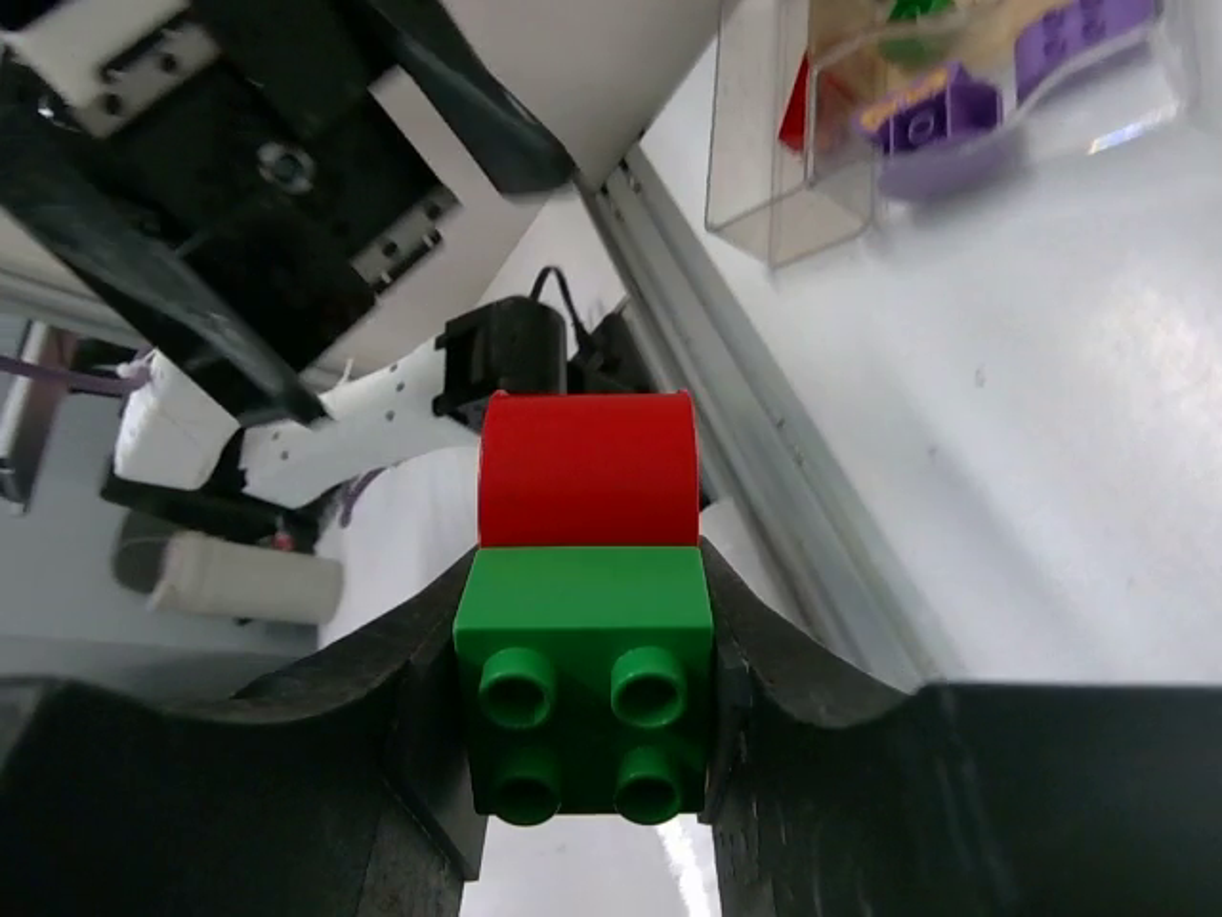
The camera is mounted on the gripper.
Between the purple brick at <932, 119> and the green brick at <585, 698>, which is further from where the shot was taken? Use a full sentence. Checking the green brick at <585, 698> against the purple brick at <932, 119>, the farther from the camera turns out to be the purple brick.
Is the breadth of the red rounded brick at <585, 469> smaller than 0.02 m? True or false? false
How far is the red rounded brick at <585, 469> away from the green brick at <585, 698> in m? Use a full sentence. Going straight from the red rounded brick at <585, 469> to the green brick at <585, 698> covers 0.032 m.
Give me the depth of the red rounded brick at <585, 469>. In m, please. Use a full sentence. Measured from the camera, the red rounded brick at <585, 469> is 0.107 m away.
